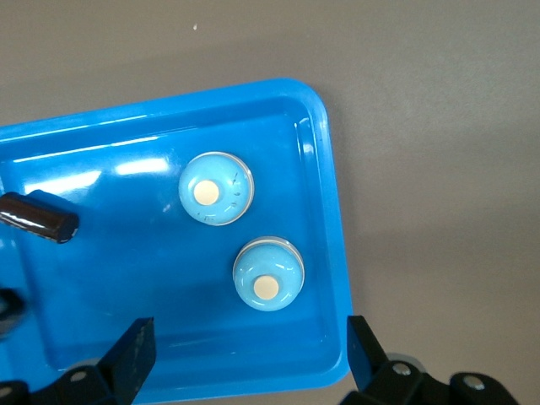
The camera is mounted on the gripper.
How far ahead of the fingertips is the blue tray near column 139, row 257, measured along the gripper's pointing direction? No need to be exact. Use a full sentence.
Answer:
For the fingertips to be even with the blue tray near column 139, row 257, the arm must advance 6 in.
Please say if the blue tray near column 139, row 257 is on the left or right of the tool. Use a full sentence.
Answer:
In this image, the blue tray near column 139, row 257 sits on the gripper's left.
